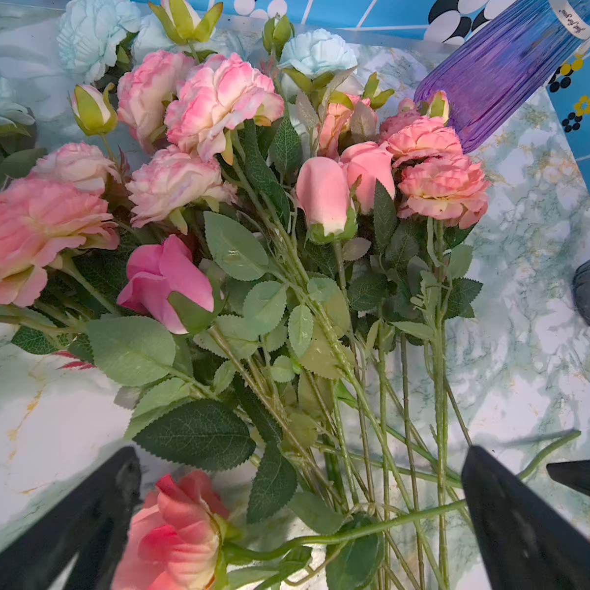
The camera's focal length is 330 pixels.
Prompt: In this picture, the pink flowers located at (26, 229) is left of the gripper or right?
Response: The pink flowers located at (26, 229)? left.

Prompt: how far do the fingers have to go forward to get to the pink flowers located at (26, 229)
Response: 9.8 cm from the fingertips.

